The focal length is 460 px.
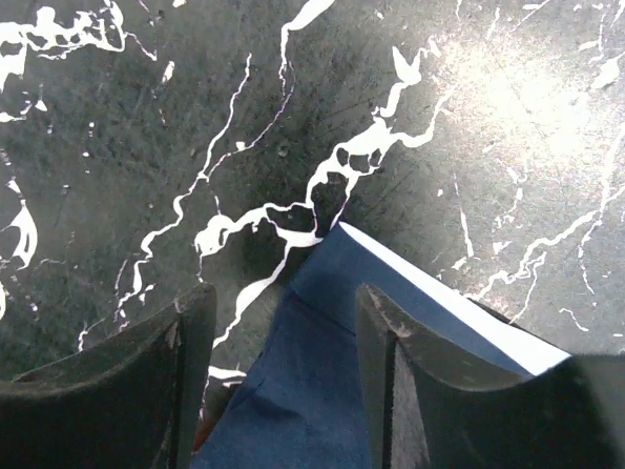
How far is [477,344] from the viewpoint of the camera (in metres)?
0.18

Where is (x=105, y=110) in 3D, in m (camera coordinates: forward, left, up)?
(0.175, 0.080, 0.048)

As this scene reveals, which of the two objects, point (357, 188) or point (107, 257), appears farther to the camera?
point (107, 257)

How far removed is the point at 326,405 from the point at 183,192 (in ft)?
0.35

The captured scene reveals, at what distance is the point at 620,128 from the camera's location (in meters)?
0.15

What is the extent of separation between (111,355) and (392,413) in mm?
54

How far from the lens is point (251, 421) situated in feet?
0.67

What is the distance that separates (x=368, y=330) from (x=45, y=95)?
15.7 centimetres

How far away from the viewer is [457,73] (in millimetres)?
151

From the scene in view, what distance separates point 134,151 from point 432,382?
15.2 centimetres

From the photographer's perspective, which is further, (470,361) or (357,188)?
(357,188)

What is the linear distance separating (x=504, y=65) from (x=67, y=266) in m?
0.19

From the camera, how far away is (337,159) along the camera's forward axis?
16.6cm

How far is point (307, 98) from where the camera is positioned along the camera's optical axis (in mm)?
162

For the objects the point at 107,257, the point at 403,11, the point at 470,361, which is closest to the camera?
the point at 470,361

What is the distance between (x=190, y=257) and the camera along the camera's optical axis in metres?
0.19

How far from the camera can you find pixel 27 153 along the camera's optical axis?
0.19 meters

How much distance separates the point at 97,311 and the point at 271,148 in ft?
0.37

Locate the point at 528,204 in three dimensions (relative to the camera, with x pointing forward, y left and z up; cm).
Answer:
(16.0, -7.6, 1.0)

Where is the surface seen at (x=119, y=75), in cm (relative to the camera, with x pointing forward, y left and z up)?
(17.0, 7.3, 6.0)

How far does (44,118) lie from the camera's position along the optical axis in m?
0.18

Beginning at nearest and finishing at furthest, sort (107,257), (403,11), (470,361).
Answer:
(470,361), (403,11), (107,257)

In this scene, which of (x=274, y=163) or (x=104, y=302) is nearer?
(x=274, y=163)
